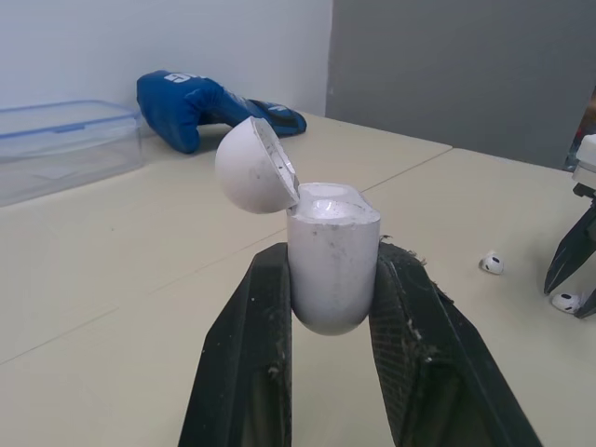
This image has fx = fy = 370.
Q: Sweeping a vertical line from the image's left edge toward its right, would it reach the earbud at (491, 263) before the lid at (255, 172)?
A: no
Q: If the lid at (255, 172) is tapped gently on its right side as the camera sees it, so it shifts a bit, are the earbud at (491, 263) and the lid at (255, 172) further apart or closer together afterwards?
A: further apart
